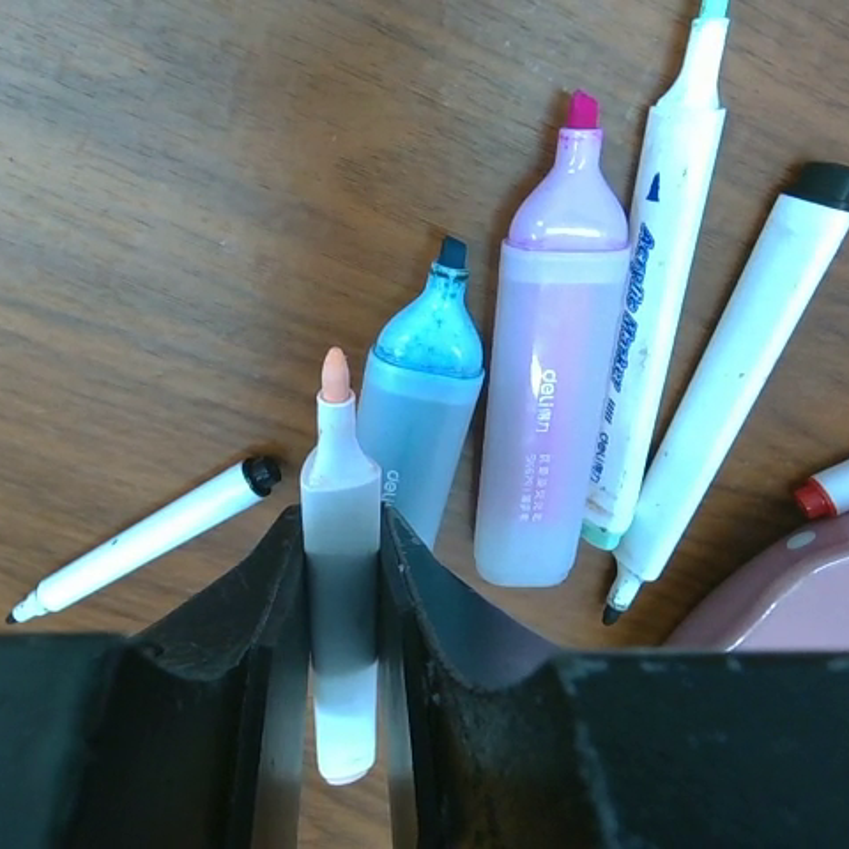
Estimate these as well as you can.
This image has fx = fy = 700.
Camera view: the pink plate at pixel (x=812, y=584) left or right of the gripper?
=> Right for the pink plate at pixel (x=812, y=584).
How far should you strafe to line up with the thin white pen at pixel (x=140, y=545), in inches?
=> 1.9 in left.
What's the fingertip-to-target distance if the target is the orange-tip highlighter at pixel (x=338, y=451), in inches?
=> Roughly 1.3 in.
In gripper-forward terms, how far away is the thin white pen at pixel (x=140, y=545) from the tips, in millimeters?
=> 5 mm more.
